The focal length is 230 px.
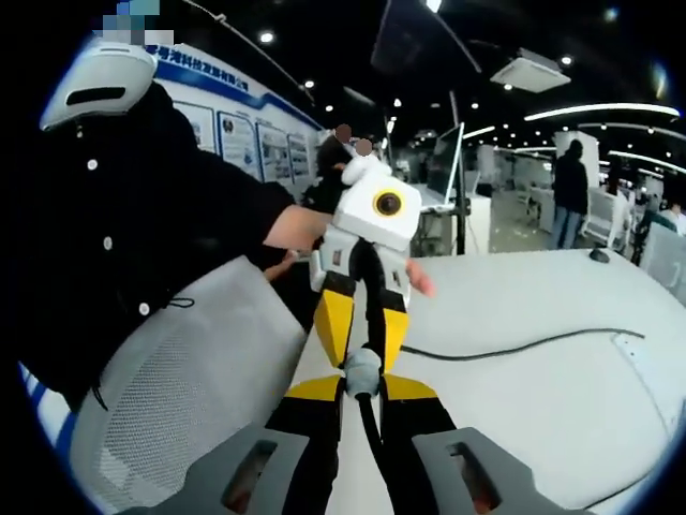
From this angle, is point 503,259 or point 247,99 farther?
point 247,99

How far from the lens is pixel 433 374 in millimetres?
267

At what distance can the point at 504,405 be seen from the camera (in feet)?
0.627

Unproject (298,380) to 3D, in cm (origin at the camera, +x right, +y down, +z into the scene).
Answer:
(-7.4, 16.0, 28.8)

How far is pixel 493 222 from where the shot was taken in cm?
348.6

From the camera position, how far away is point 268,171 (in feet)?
7.335

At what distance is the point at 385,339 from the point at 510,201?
5.357m

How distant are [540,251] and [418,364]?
642mm

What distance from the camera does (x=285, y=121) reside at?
8.390 feet

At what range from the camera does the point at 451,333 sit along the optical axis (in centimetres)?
33.5

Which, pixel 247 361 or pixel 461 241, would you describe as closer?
pixel 247 361

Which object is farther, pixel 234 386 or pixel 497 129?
pixel 497 129

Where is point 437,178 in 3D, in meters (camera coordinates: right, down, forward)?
(0.287, -0.293, 0.678)

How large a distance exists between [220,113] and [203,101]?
0.233 metres

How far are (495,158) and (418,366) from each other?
19.350 ft

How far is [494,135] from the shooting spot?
402.5 cm

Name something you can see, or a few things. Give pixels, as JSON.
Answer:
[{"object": "cable", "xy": [370, 425]}]

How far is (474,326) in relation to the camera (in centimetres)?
33.7
